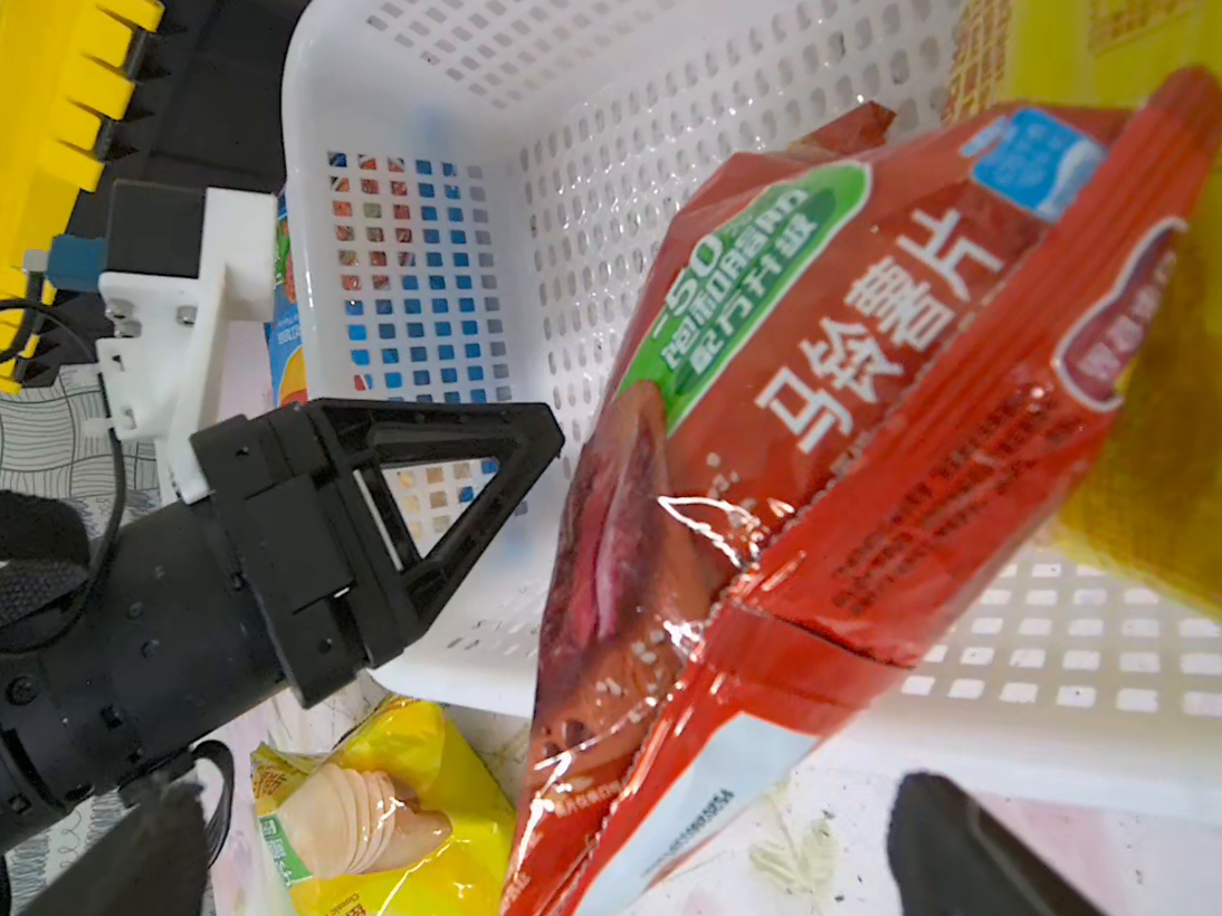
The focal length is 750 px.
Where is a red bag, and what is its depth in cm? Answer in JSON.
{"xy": [897, 308], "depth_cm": 10.3}
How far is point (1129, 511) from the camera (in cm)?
12.2
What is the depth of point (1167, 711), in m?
0.15
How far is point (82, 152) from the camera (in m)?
0.41
